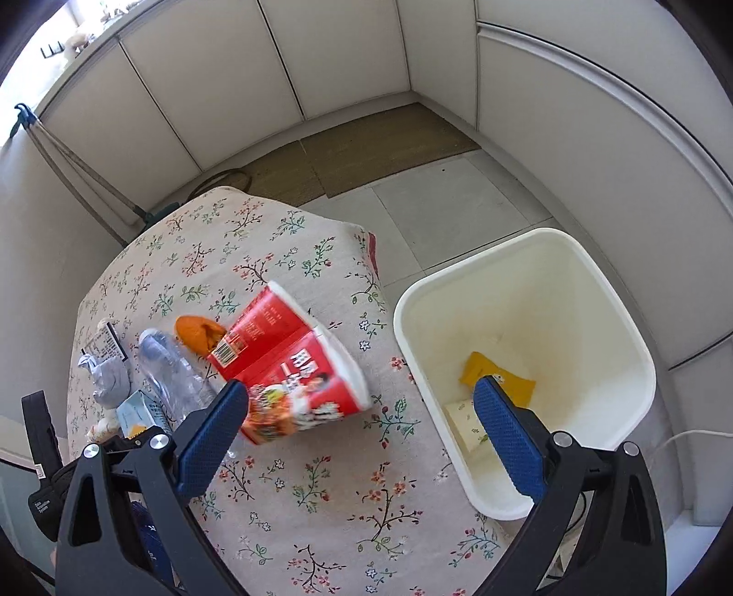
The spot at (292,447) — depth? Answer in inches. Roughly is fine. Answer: About 8 inches.
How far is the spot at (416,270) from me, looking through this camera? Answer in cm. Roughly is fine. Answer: About 57 centimeters.
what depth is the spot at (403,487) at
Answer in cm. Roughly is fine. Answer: About 18 centimeters.
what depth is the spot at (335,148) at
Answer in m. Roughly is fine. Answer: About 0.82 meters.
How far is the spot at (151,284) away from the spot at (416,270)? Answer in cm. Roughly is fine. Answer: About 48 centimeters.
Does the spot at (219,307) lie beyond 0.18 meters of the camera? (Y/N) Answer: Y.
